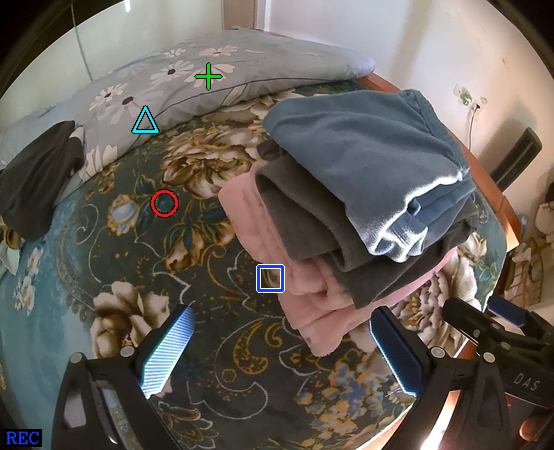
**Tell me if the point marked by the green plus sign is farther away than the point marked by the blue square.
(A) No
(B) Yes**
B

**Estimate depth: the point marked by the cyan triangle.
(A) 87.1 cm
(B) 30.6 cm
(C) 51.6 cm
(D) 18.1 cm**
B

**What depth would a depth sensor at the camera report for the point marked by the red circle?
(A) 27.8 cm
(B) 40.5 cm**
A

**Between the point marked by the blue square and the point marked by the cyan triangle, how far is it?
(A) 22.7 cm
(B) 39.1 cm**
B

